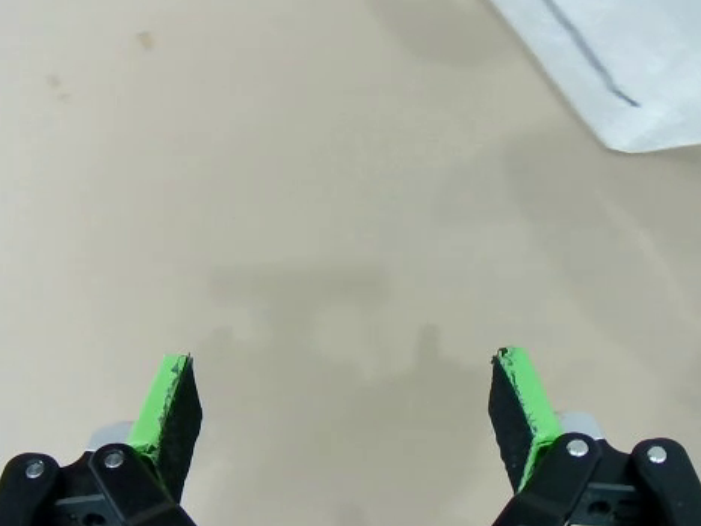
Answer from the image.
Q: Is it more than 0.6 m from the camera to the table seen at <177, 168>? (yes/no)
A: no
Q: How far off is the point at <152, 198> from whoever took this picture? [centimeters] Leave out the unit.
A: 25.8
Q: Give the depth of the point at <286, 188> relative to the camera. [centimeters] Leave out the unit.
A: 25.2
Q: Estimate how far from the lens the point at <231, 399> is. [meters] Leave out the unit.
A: 0.257
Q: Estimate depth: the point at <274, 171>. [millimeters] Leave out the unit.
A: 252
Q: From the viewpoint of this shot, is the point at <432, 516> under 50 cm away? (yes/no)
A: yes
